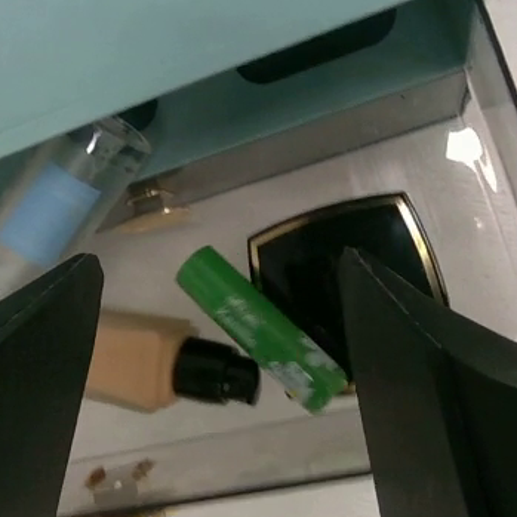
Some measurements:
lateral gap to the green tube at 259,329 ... Right 1.2 centimeters.
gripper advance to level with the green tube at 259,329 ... 1.1 centimeters.
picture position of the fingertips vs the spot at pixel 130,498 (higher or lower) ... Higher.
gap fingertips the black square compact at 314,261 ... 7.0 centimeters.
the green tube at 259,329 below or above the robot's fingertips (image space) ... Below.
